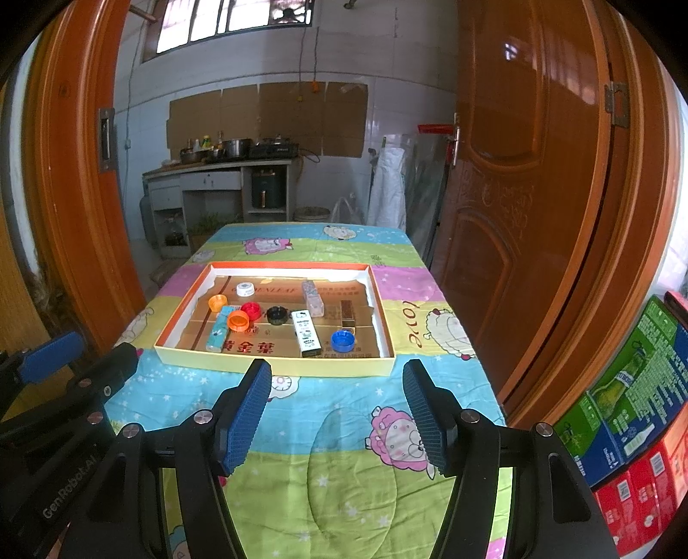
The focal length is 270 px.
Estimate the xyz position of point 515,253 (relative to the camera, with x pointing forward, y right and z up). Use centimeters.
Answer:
(58.1, 46.4, 10.6)

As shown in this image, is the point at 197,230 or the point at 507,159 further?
the point at 197,230

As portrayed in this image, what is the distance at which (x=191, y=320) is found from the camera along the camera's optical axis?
0.360 metres

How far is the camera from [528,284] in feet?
1.717

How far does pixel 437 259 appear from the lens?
4.062 ft

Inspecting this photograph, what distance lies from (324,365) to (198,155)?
6.389 feet

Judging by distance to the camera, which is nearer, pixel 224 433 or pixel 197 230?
pixel 224 433

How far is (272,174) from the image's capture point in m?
1.690

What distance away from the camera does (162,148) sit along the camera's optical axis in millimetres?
1823

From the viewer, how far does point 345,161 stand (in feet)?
6.621

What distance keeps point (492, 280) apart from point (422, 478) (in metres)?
0.672

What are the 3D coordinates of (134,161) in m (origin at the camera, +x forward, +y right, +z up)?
(1.841, -2.075, 1.355)

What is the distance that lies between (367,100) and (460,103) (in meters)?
1.223

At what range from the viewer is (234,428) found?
0.229ft

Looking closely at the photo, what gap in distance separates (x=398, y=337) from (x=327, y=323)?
104 mm

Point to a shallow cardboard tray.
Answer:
[275,367]

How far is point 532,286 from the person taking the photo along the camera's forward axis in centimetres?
51.1

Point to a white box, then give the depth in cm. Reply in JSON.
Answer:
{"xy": [306, 333], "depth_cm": 34.2}

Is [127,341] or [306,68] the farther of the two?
[306,68]
